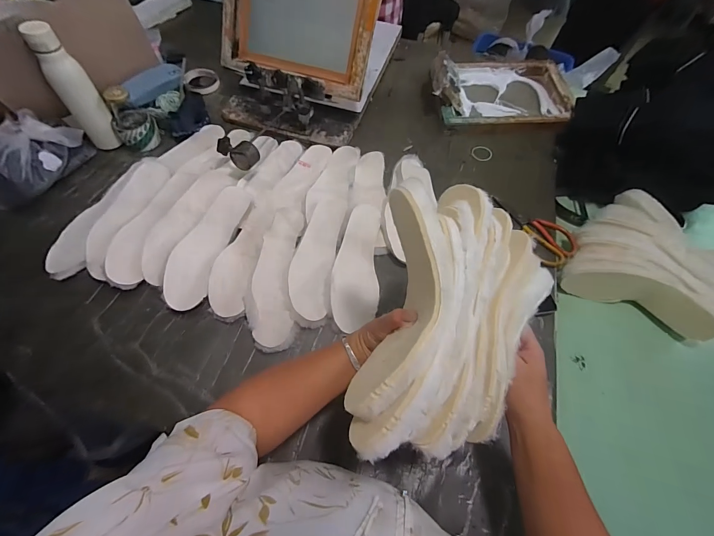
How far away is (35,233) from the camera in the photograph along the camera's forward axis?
0.654 m

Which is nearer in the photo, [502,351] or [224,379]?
[502,351]

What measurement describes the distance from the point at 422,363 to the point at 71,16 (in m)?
0.852

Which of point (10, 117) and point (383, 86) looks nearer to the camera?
point (10, 117)

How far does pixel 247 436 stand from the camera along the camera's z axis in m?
0.340

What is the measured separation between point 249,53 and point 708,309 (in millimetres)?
1085

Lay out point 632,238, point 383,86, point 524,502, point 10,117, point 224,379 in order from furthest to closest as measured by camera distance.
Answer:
point 383,86
point 10,117
point 632,238
point 224,379
point 524,502

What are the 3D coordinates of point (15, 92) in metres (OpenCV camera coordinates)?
(-0.664, -0.342, 0.619)

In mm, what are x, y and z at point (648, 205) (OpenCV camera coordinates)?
(575, -124, 629)

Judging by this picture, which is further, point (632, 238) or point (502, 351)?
point (632, 238)

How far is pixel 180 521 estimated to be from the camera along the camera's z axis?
0.217 metres

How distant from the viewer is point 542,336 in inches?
21.78

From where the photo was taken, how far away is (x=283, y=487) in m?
0.283

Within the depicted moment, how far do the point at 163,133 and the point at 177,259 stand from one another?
1.349 feet

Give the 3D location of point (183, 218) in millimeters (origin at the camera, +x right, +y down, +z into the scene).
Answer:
(-341, -96, 624)

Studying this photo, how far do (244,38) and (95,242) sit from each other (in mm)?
581

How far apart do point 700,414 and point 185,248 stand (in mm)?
1014

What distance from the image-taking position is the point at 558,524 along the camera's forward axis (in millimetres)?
328

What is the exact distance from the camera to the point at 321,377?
0.421 m

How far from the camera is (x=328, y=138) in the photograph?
0.791 m

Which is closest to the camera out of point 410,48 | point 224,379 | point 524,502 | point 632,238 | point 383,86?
point 524,502

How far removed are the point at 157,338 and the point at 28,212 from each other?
423mm

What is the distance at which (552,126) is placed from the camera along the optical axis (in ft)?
2.639
